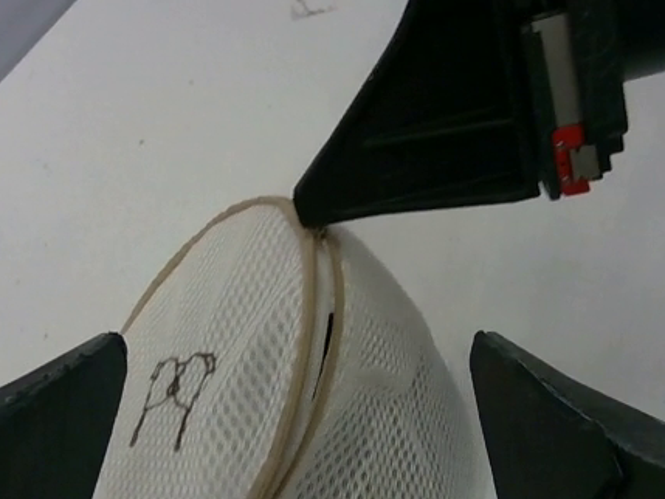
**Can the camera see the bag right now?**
Yes

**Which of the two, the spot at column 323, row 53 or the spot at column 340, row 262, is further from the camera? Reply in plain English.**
That's the spot at column 323, row 53.

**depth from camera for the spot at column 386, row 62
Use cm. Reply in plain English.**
The spot at column 386, row 62 sits about 17.9 cm away.

